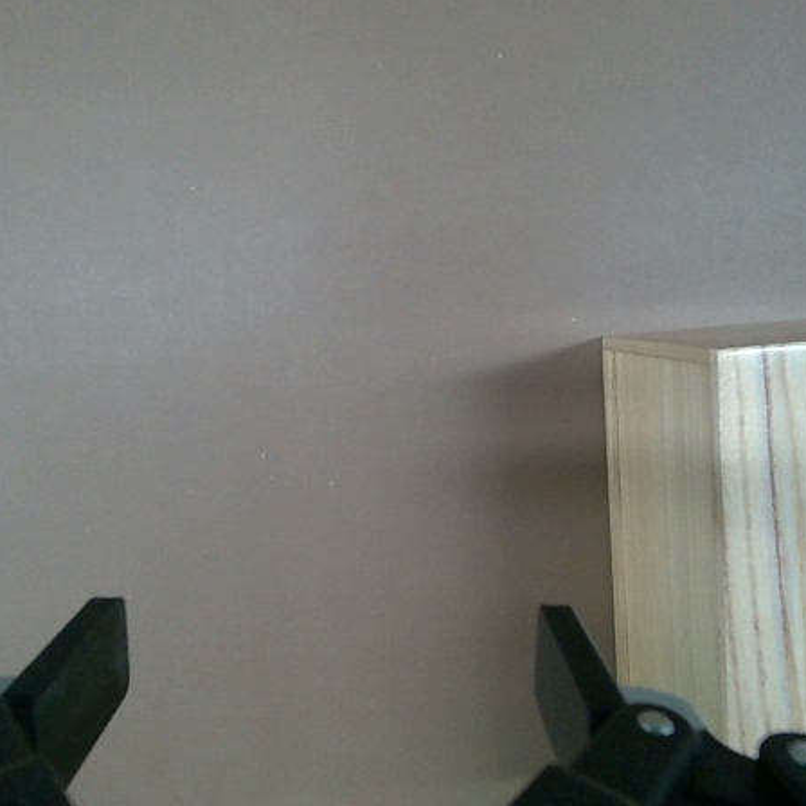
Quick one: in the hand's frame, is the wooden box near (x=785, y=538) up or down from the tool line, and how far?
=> 2.2 inches down.
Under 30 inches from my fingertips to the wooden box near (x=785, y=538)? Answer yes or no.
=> Yes.
